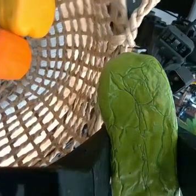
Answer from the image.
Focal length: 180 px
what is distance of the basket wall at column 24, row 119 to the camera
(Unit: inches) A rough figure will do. That's 13 in.
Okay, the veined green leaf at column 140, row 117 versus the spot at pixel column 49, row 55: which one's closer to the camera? the veined green leaf at column 140, row 117
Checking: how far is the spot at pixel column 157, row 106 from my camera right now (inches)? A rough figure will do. The camera is 3 in from the spot at pixel column 157, row 106.
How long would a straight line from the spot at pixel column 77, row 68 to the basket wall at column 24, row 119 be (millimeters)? approx 128 mm
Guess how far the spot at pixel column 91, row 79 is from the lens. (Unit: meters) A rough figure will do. 0.28 m.
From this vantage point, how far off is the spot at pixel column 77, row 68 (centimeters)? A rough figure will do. The depth is 32 cm.
